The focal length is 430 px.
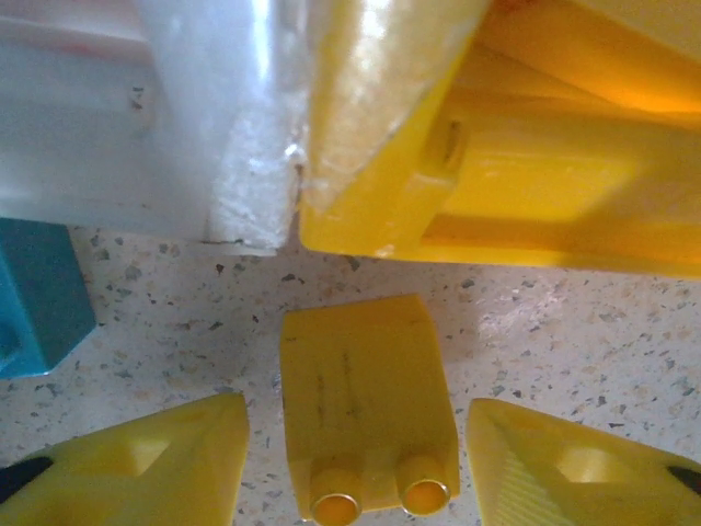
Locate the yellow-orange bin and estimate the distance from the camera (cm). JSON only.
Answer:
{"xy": [526, 143], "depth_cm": 4.5}

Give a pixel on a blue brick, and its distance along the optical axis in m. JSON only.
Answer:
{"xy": [33, 290], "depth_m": 0.077}

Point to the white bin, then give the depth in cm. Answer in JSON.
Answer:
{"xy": [131, 110], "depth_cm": 4.4}

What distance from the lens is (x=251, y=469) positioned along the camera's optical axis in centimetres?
11.2

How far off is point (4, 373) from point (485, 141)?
0.295 ft

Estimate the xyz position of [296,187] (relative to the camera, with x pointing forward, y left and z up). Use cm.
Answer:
(4.6, 0.6, 0.8)

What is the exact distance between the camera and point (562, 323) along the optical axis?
0.342ft

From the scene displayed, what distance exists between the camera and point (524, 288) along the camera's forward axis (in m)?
0.100

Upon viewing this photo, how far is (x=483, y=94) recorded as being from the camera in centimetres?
4.7

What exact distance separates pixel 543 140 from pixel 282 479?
0.350 feet

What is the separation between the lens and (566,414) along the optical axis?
11.4 cm

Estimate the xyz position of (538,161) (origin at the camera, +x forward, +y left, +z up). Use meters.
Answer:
(0.046, -0.020, 0.011)

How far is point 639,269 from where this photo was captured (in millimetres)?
61

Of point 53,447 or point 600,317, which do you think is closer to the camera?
point 53,447

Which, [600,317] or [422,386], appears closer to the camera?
[422,386]

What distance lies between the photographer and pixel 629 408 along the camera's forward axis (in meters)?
0.115

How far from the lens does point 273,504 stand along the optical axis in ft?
0.384

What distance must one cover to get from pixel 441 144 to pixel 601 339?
0.089 metres

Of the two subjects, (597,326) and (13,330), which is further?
(597,326)
